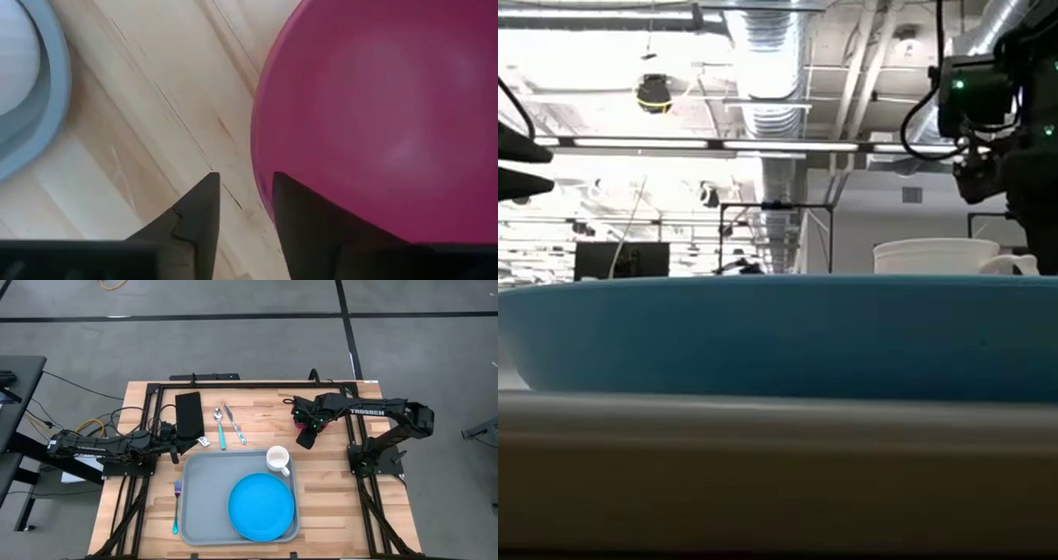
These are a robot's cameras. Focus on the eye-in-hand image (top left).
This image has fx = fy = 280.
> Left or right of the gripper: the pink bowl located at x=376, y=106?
Right
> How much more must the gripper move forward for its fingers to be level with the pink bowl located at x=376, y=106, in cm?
6.4 centimeters
